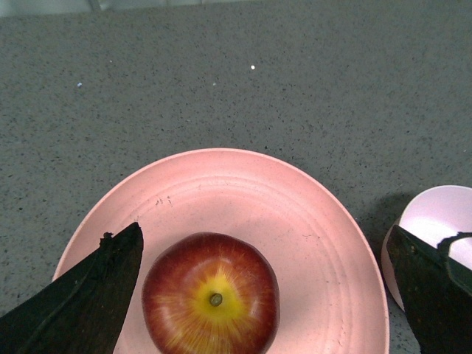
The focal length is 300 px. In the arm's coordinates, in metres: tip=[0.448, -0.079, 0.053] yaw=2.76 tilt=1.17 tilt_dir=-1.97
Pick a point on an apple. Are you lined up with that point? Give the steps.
Apple: at (210, 289)
Spot straight below the gripper: (248, 289)
Gap right in the image ~ -0.020 m
Gap up in the image ~ -0.002 m
Image right, in the arm's axes = (cos(yaw), sin(yaw)) = (cos(2.76), sin(2.76)) = (-0.928, 0.372)
Image up, in the arm's axes = (-sin(yaw), cos(yaw)) = (-0.372, -0.928)
Move = gap right * image right + gap up * image up = -0.020 * (-0.928, 0.372) + (-0.002) * (-0.372, -0.928) = (0.019, -0.006) m
New position = tip + move = (0.448, -0.079) + (0.019, -0.006) = (0.467, -0.085) m
Length of the move = sqrt(0.019**2 + (-0.006)**2) = 0.01992 m
Lined up (within 0.02 m)? 0.01992 < 0.02, so yes
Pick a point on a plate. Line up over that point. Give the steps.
Plate: at (248, 195)
Spot straight below the gripper: (248, 289)
Gap right in the image ~ 0.006 m
Gap up in the image ~ 0.091 m
Image right, in the arm's axes = (cos(yaw), sin(yaw)) = (cos(2.76), sin(2.76)) = (-0.928, 0.372)
Image up, in the arm's axes = (-sin(yaw), cos(yaw)) = (-0.372, -0.928)
Move = gap right * image right + gap up * image up = 0.006 * (-0.928, 0.372) + 0.091 * (-0.372, -0.928) = (-0.039, -0.082) m
New position = tip + move = (0.448, -0.079) + (-0.039, -0.082) = (0.409, -0.161) m
Length of the move = sqrt((-0.039)**2 + (-0.082)**2) = 0.091 m
Lined up already (within 0.02 m)? 0.091 >= 0.02, so no
